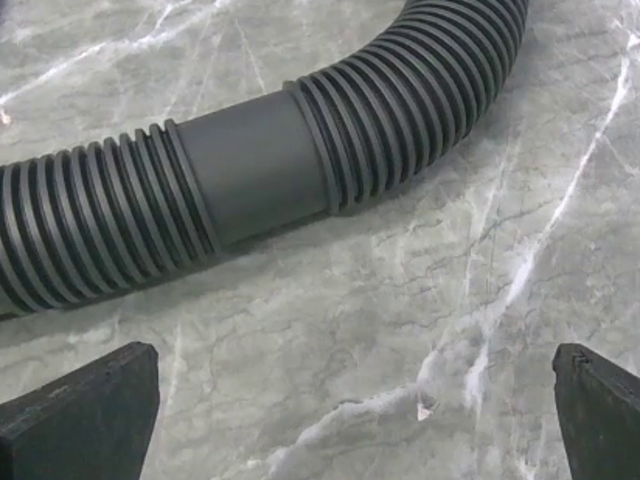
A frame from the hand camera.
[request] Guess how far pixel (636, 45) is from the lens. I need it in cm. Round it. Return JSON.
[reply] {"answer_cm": 27}
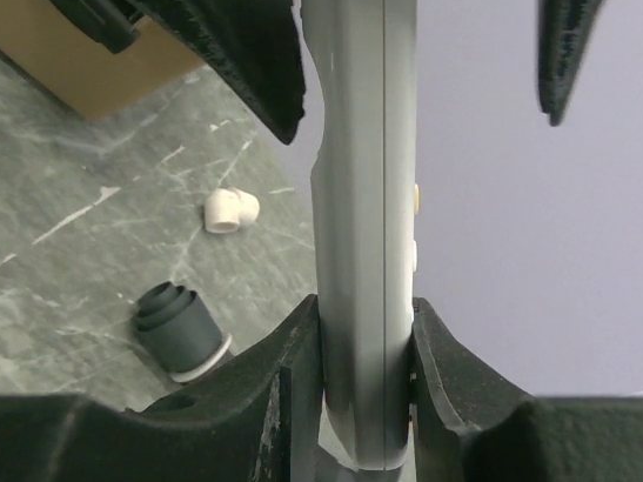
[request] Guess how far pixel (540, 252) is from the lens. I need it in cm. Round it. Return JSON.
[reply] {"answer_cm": 68}
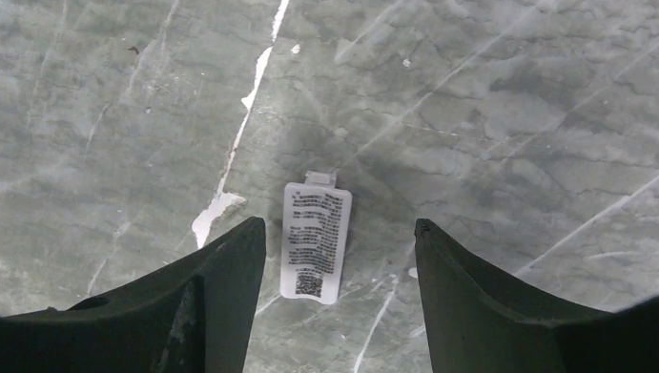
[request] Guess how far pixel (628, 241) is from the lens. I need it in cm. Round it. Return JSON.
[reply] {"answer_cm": 15}
